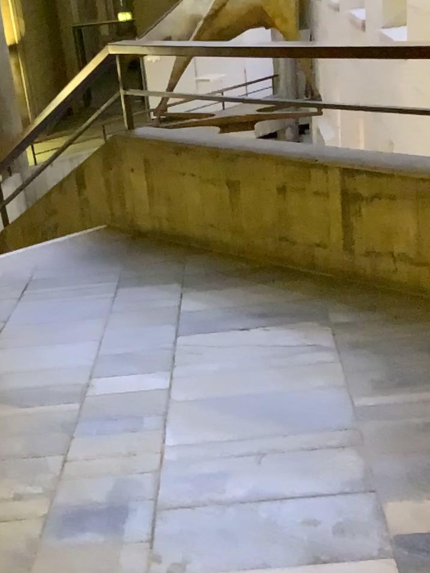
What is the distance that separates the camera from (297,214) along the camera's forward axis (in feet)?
14.0

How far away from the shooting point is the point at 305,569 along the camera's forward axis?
2.24 metres

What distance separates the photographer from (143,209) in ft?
16.5

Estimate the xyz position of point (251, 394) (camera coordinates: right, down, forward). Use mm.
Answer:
(123, 358, 3171)

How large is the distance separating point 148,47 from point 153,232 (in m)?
0.92

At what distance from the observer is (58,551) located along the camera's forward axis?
2.41m

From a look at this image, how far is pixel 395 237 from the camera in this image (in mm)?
3861

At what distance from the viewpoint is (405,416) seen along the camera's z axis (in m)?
2.91

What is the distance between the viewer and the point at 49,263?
4.84 meters

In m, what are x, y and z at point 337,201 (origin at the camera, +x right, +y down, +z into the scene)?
(0.51, -0.36, 4.07)

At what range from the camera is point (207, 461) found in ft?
9.09

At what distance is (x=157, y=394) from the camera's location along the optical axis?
3.25 meters

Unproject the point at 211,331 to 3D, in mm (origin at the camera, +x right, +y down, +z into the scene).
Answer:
(-14, 175, 3743)
